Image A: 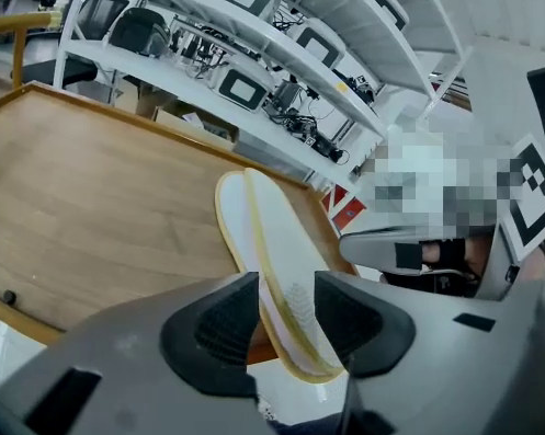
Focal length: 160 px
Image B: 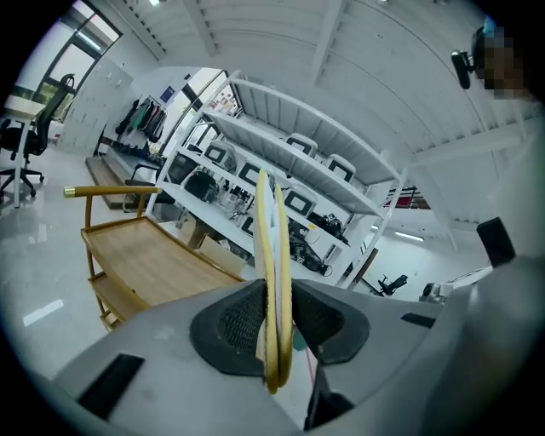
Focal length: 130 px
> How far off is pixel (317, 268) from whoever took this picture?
Pixel (317, 268) sits about 133.3 cm away.
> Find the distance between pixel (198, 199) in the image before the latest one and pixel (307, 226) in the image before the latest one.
Approximately 17.4 cm.
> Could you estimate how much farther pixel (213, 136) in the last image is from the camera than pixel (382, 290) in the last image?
Around 178.8 cm, I think.
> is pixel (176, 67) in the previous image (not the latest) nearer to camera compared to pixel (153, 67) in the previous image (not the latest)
Nope
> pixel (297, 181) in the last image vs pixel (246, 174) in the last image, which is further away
The farther one is pixel (297, 181) in the last image.
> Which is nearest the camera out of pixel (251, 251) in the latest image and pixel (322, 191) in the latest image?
pixel (251, 251) in the latest image
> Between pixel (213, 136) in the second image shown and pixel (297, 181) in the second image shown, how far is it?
Just about 566.6 cm.
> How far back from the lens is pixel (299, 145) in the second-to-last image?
Roughly 95.3 cm.
